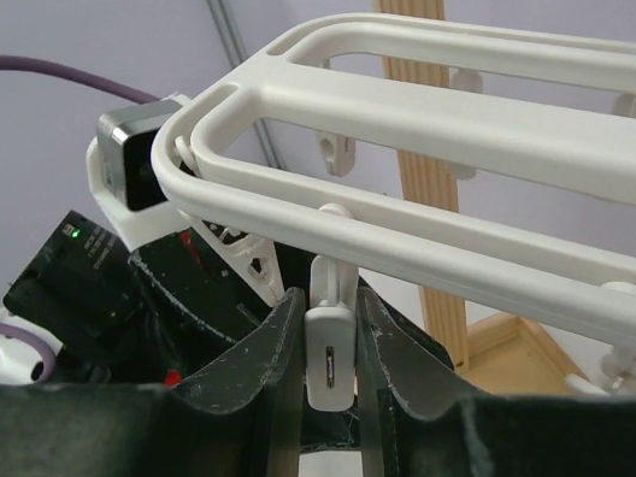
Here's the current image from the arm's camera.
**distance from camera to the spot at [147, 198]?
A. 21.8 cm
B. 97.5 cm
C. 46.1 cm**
A

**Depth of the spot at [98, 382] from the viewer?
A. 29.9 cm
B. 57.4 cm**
A

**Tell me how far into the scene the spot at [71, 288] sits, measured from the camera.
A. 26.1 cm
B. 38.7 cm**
A

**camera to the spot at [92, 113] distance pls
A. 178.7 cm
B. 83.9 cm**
B

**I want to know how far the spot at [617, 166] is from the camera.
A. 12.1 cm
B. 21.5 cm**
A

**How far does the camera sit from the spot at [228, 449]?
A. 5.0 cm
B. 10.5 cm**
A

